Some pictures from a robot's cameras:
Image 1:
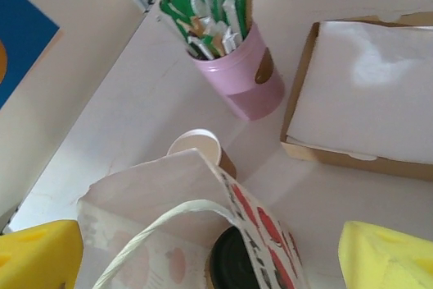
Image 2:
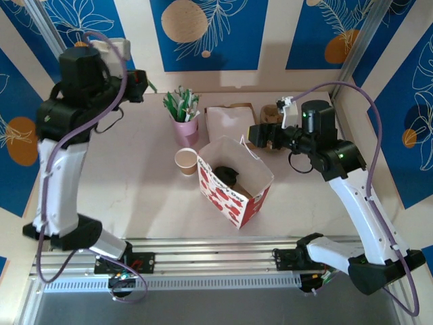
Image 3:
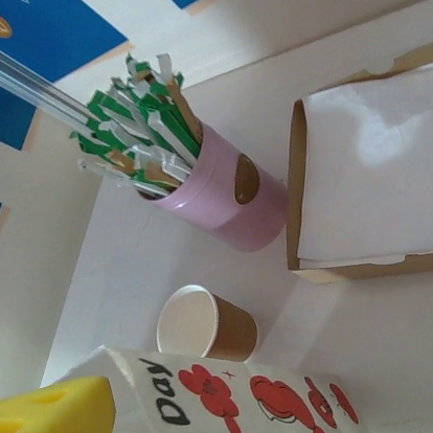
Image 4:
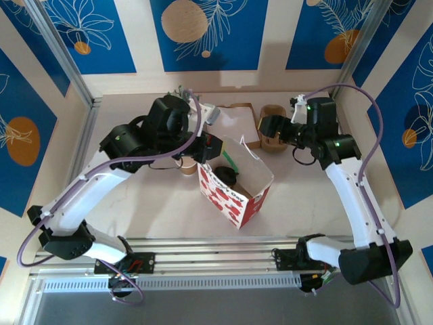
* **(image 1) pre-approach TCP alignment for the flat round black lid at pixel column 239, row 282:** 2.9 centimeters to the right, then 20.0 centimeters down
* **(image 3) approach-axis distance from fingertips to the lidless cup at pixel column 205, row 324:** 28.4 centimeters
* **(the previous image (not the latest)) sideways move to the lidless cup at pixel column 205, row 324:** 7.5 centimeters to the left
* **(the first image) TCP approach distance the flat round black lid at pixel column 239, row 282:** 13.5 centimeters
